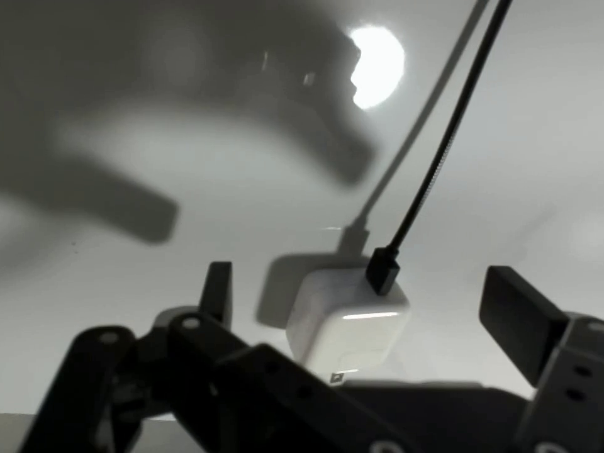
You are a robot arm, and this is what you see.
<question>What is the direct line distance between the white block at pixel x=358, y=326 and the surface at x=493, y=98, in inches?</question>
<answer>4.2 in</answer>
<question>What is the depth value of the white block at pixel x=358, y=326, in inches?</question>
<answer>8.0 in</answer>
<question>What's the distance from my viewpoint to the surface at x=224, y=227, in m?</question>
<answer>0.182 m</answer>
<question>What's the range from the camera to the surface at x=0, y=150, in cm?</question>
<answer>13.6 cm</answer>
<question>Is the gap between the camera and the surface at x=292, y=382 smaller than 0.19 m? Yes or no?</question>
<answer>yes</answer>
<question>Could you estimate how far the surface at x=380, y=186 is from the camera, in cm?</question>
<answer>19.4 cm</answer>
